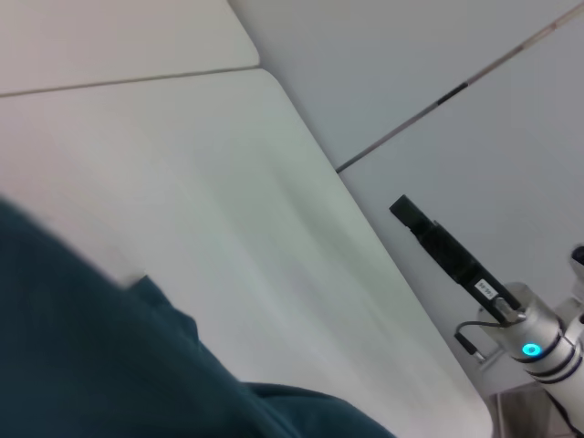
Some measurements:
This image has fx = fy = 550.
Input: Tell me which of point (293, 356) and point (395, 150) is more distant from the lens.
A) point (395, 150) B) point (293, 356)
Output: A
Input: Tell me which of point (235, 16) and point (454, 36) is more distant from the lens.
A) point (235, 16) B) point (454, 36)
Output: A
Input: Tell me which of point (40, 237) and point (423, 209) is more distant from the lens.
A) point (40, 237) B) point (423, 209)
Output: B
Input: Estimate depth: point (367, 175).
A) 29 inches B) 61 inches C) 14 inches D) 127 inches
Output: A
